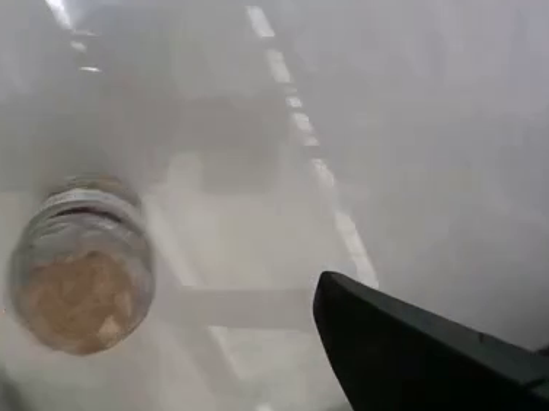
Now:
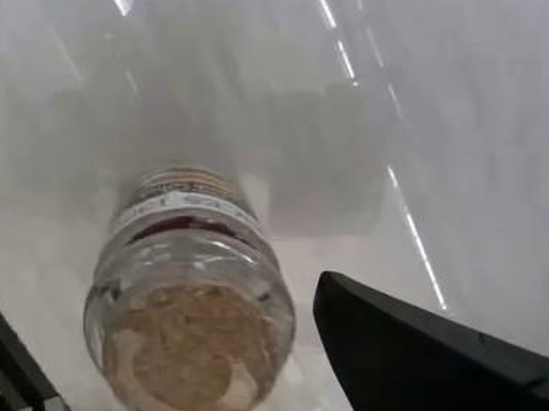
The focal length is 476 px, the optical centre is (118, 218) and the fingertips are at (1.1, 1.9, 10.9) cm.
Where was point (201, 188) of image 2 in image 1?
[100, 186]
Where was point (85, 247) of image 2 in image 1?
[11, 222]
